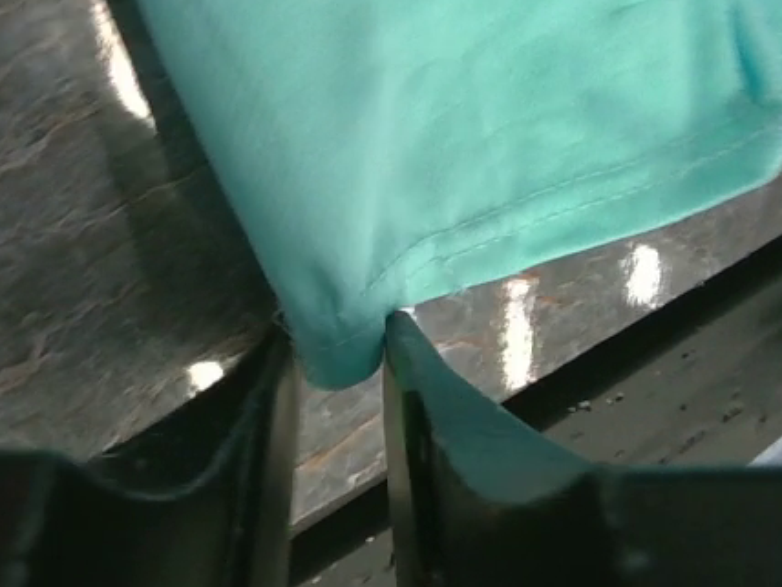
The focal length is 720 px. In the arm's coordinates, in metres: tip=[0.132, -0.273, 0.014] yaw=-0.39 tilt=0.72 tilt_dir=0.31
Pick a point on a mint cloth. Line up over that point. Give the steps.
Mint cloth: at (475, 41)
Where the gripper would land: (338, 330)
Gap right in the image ≈ 0.026 m
Gap up in the image ≈ 0.057 m
Image right, in the arm's axes = (cos(yaw), sin(yaw)) = (cos(-0.39), sin(-0.39)) = (0.925, -0.380)
Image up, in the arm's axes = (-sin(yaw), cos(yaw)) = (0.380, 0.925)
Move = gap right · image right + gap up · image up = 0.026 · (0.925, -0.380) + 0.057 · (0.380, 0.925) = (0.046, 0.043) m
New position = tip + move = (0.132, -0.273) + (0.046, 0.043) = (0.178, -0.230) m
Distance to move = √(0.046² + 0.043²) = 0.063 m
Lined up already (within 0.02 m)? 0.063 ≥ 0.02, so no
